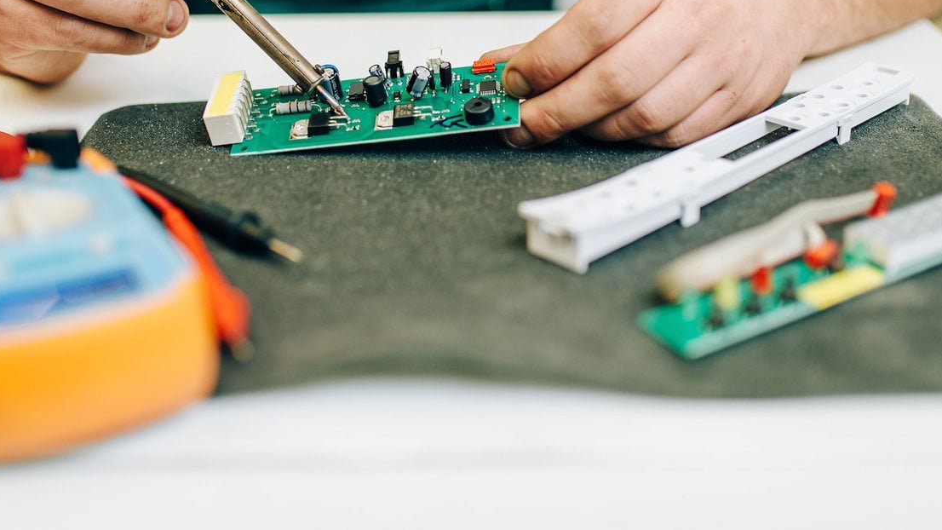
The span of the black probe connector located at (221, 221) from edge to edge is twelve millimetres.
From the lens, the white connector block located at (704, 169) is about five hundred eight millimetres away.
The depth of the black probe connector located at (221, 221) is four hundred ninety millimetres.
